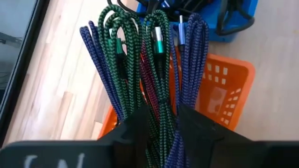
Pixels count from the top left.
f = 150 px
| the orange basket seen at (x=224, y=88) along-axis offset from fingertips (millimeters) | 59 |
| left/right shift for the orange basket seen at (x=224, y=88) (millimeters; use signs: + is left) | -71 |
